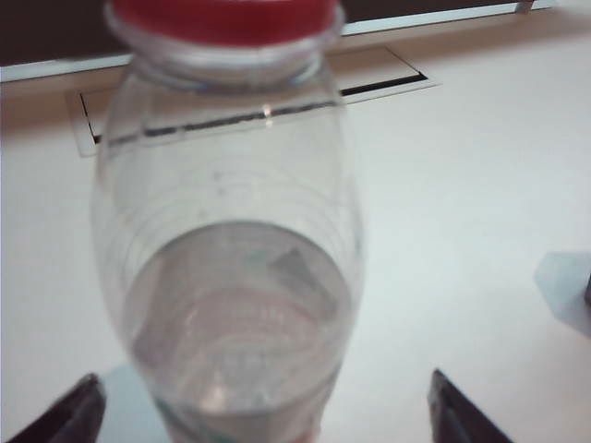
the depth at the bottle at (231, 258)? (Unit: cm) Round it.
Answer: 30 centimetres
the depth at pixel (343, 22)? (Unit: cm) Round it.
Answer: 56 centimetres
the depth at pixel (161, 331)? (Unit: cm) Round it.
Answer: 25 centimetres
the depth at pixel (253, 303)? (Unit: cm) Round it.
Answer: 27 centimetres
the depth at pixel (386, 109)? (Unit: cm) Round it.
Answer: 46 centimetres
